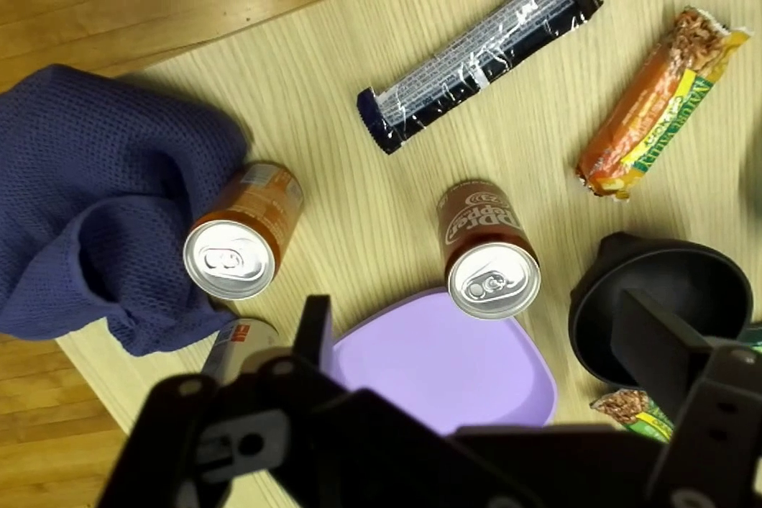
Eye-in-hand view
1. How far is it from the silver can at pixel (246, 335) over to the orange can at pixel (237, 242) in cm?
14.4 cm
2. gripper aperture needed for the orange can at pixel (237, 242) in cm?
5.1 cm
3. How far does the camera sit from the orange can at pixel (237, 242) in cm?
30.2 cm
